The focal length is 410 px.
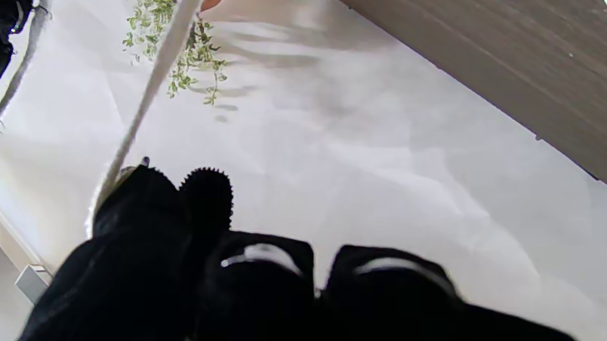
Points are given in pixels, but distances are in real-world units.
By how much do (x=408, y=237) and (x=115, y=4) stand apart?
486 mm

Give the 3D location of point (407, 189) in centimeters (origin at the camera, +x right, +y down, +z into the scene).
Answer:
(11.2, 2.3, 47.8)

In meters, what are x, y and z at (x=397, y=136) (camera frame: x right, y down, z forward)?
(0.100, -0.035, 0.477)

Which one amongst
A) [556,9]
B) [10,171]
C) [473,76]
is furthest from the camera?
[10,171]

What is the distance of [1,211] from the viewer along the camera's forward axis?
0.599 m

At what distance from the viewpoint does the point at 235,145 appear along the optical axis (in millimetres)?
521

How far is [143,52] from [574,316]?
1.915ft

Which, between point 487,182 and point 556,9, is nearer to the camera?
point 556,9

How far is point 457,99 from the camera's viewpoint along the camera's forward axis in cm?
46.1

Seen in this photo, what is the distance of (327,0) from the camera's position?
48.9 centimetres

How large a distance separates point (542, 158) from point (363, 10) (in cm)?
23.2

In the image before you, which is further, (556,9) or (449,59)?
(449,59)

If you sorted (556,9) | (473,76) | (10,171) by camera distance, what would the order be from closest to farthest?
(556,9)
(473,76)
(10,171)

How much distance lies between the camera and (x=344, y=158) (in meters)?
0.492

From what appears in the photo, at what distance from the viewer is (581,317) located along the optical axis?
0.449 meters

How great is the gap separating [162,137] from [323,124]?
218mm

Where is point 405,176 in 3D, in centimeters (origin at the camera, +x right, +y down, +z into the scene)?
(11.0, 0.8, 47.8)

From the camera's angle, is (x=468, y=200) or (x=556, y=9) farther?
(x=468, y=200)

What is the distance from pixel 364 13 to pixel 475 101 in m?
0.147

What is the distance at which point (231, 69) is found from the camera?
51.9 cm

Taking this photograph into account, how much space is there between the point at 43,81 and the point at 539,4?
2.004 ft

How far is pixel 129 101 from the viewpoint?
0.551m

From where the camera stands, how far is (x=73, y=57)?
566 mm
